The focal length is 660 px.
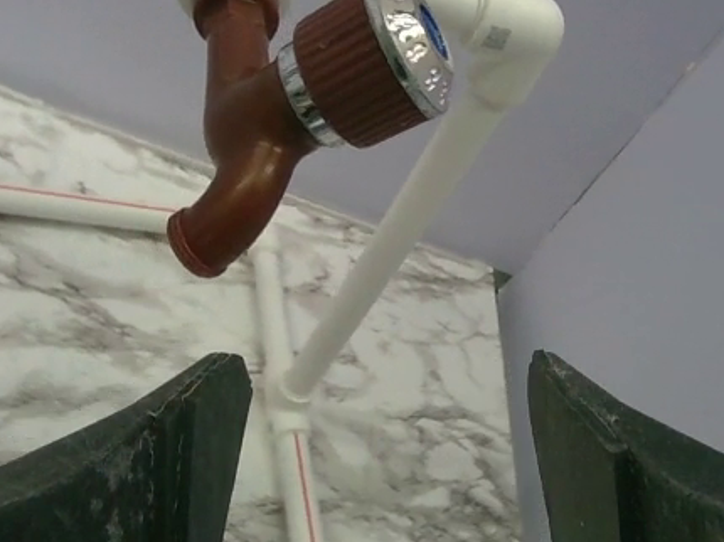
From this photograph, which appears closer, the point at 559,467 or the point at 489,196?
the point at 559,467

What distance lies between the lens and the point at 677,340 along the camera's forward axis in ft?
1.727

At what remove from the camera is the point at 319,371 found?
0.507m

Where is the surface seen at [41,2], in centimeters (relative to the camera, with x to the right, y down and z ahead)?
(-29.0, -24.4, 62.0)

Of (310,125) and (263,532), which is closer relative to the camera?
(310,125)

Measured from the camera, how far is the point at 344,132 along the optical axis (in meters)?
0.167

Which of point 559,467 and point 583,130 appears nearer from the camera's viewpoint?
point 559,467

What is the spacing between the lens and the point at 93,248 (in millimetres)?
593

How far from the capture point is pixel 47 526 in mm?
71

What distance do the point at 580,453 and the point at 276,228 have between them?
24.42 inches

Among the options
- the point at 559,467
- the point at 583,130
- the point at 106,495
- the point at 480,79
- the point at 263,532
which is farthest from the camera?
the point at 583,130

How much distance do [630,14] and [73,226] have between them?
53.5cm

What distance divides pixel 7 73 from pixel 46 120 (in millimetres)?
62

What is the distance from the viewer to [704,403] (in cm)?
48.0

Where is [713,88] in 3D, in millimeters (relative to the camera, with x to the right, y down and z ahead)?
(321, -167, 580)

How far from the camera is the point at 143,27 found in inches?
24.81

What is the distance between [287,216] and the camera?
0.722 meters

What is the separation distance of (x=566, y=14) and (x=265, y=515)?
50.0cm

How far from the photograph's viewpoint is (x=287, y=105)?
168 mm

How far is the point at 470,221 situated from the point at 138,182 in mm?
364

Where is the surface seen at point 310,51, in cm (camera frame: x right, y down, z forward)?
(-1.2, -5.3, 16.1)

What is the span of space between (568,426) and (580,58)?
587 mm

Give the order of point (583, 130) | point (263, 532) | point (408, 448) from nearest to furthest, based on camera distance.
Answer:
point (263, 532)
point (408, 448)
point (583, 130)
